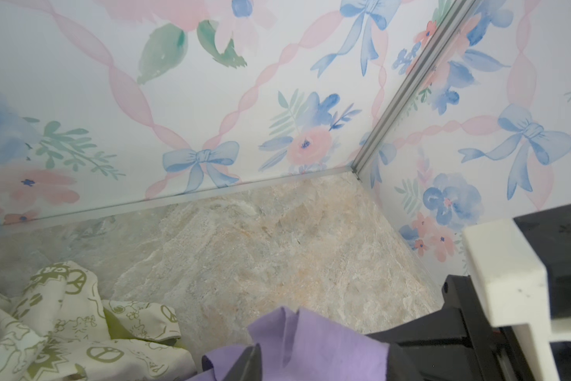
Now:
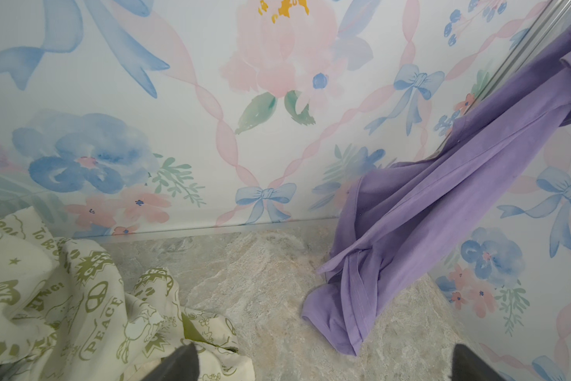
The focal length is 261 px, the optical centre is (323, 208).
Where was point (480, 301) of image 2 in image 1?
[441, 247]
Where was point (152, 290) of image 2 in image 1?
[38, 298]
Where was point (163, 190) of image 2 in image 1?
[58, 164]
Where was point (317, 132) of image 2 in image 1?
[252, 76]
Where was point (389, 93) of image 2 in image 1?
[336, 22]
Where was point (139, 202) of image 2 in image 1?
[27, 182]
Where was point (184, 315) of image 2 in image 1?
[107, 310]
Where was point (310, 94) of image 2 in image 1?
[231, 25]
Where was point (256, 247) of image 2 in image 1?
[198, 219]
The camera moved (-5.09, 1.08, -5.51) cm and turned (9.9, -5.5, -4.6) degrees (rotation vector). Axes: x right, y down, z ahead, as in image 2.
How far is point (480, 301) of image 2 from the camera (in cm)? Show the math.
In image 1: (441, 247)
Lens distortion: small, but non-square pixels can throw off triangulation
Depth by eye ≈ 72.5 cm
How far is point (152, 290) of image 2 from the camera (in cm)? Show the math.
In image 1: (38, 298)
Lens distortion: small, but non-square pixels can throw off triangulation
Depth by eye ≈ 31.7 cm
